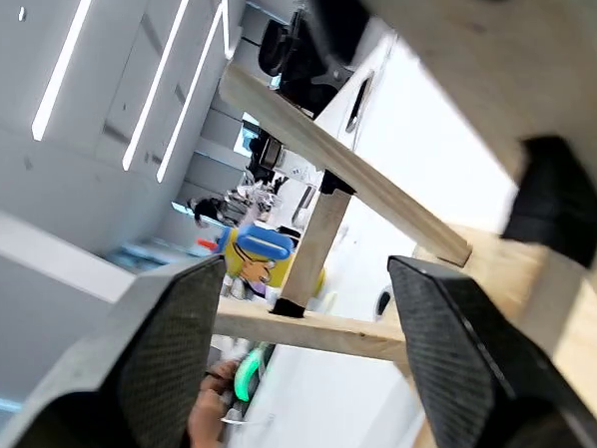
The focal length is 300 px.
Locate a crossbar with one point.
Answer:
(327, 331)

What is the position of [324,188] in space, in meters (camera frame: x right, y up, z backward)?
(0.016, 0.022, -0.184)

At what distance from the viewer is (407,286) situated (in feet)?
0.28

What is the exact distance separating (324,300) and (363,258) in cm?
9.9

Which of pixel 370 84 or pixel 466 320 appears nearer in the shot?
pixel 466 320

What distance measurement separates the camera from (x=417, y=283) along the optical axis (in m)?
0.08

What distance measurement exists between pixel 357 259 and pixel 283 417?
25.2cm

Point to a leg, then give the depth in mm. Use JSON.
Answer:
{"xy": [337, 166], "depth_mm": 168}

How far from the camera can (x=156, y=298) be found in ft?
0.20

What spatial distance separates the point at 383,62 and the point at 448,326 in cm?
56.7

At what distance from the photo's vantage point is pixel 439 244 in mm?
188

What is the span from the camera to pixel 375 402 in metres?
0.25

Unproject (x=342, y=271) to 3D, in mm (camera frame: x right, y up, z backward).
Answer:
(60, -65, -403)

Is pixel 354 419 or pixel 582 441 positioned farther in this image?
pixel 354 419

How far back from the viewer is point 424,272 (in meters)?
0.07

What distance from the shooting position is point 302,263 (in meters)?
0.19

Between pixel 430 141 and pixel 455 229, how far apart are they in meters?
0.15

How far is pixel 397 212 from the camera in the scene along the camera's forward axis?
7.04 inches

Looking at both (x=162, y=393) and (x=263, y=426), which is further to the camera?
(x=263, y=426)
